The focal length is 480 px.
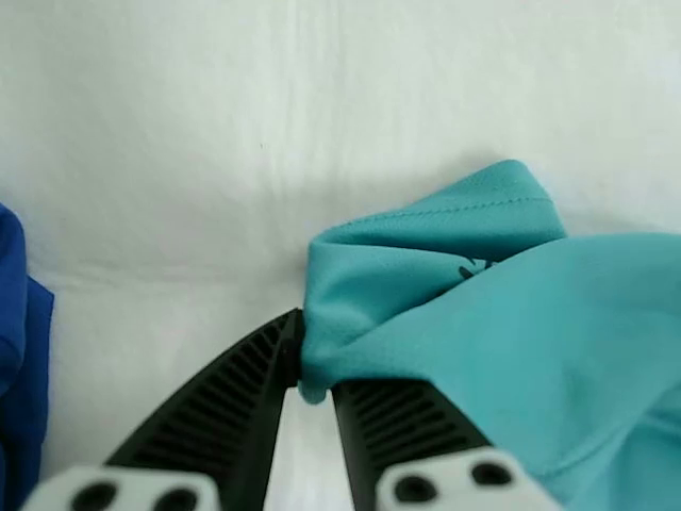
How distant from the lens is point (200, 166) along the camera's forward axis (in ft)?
0.552

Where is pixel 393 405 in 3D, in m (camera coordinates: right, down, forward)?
(0.011, 0.030, 0.098)

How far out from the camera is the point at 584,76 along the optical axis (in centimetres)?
15.3

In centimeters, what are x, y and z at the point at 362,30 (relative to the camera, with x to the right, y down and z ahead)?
(0.7, -7.5, 15.9)

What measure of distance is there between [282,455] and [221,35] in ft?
0.485

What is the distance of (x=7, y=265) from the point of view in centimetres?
15.5

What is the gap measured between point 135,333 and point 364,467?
0.121 metres

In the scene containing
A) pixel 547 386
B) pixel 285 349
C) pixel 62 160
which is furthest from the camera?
pixel 62 160

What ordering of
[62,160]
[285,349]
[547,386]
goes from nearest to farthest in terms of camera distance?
[285,349] → [547,386] → [62,160]

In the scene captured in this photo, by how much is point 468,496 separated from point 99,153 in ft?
0.532

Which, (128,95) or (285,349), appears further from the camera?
(128,95)

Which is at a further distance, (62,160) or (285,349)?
(62,160)

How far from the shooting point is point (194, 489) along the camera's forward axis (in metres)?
0.072

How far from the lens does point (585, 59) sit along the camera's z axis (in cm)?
15.3

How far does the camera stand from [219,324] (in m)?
0.172

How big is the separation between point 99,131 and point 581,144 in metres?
0.164

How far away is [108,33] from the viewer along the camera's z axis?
16.9cm

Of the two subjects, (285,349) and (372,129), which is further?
(372,129)

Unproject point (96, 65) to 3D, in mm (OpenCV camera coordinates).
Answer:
(-86, -67, 170)

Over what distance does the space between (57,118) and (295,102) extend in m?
0.086

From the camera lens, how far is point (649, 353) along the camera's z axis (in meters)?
0.145

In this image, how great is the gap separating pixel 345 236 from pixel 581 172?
0.080 meters

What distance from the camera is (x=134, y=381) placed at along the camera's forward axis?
177mm
